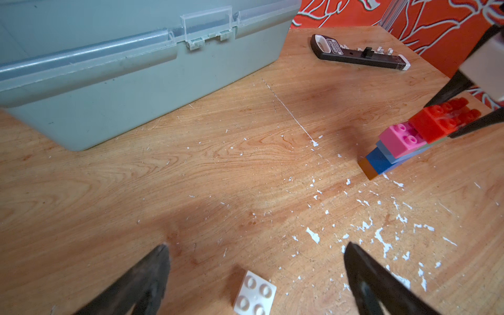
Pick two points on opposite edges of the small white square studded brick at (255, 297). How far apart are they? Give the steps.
True span ~ 3.3 cm
Edge pixels: (239, 291), (272, 303)
Span in pixels = sqrt((272 - 239)**2 + (303 - 291)**2) = 35 px
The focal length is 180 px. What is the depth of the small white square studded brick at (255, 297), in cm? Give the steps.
Distance from the camera = focal length * true span / span in pixels = 180 * 3.3 / 35 = 17.0 cm
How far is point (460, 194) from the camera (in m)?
0.295
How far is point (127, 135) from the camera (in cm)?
25.6
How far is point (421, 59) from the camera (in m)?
0.562
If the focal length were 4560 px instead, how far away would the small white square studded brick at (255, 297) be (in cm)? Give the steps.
Distance from the camera = focal length * true span / span in pixels = 4560 * 3.3 / 35 = 429.9 cm
